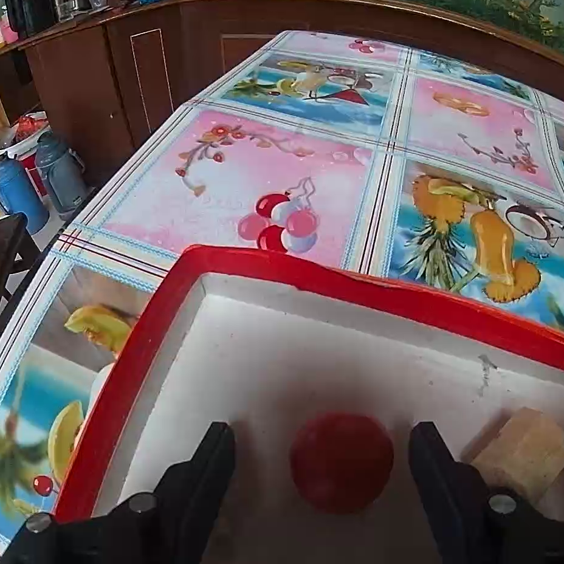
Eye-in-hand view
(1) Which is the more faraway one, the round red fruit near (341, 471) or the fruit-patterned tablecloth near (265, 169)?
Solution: the fruit-patterned tablecloth
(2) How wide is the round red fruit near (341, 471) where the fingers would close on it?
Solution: 30 mm
